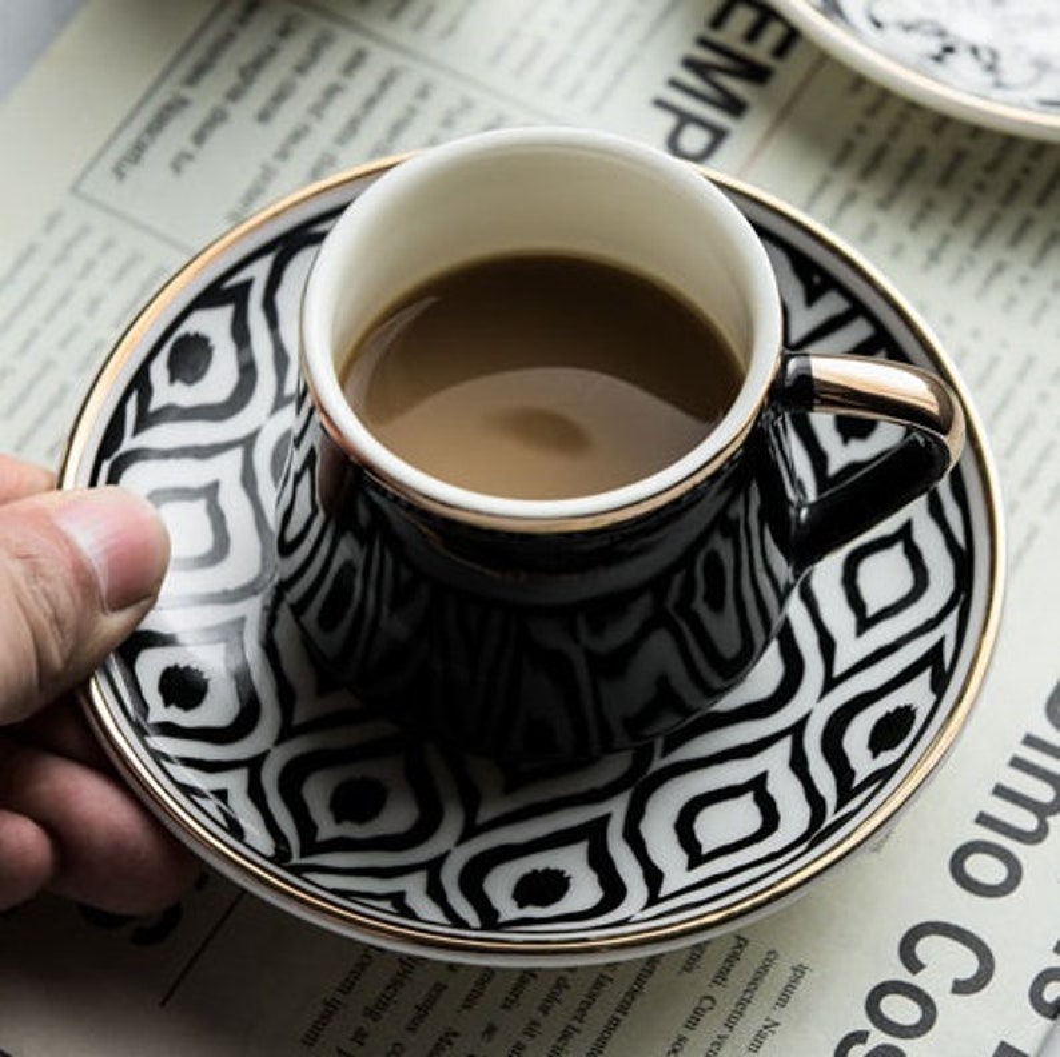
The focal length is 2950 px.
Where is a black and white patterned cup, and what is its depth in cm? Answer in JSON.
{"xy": [588, 561], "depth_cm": 37.3}
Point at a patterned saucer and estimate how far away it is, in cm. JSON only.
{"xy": [457, 810], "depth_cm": 40.5}
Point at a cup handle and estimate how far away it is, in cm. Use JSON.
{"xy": [885, 470], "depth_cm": 39.3}
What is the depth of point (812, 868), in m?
0.388
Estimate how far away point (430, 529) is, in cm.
37.1
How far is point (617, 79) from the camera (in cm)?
50.4
